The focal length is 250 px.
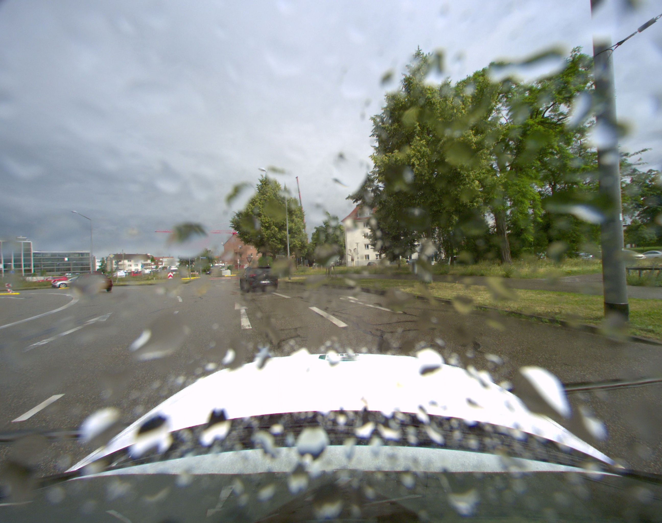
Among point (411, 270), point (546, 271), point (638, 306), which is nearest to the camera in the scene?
point (638, 306)

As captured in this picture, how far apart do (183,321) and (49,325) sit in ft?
13.2

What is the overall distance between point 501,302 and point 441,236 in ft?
73.5

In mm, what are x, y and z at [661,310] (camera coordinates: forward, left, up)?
(5740, -7552, -1163)

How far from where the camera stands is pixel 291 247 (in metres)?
26.5

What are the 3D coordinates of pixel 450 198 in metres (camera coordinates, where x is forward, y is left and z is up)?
(10.38, -4.84, 2.54)

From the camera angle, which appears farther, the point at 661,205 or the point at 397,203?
the point at 661,205

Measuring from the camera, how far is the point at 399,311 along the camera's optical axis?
7317mm

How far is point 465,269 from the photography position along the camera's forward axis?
62.9ft

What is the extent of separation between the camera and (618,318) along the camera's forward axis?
506 cm

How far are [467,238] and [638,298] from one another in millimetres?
19986

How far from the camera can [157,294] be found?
29.2 m

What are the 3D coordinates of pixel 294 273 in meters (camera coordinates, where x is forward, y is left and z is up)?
(36.06, 5.99, -1.93)

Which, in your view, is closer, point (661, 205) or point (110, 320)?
point (110, 320)

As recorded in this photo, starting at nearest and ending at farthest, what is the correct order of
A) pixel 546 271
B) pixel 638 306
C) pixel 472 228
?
pixel 638 306 < pixel 546 271 < pixel 472 228

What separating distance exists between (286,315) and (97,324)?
5292mm

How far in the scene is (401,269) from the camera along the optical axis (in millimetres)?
25669

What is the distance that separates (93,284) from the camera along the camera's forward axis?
18.0 meters

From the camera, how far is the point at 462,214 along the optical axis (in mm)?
11605

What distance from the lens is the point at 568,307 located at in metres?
6.44

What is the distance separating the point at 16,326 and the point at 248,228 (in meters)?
18.8

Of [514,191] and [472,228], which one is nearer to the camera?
[514,191]

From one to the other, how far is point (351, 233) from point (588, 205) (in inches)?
1816
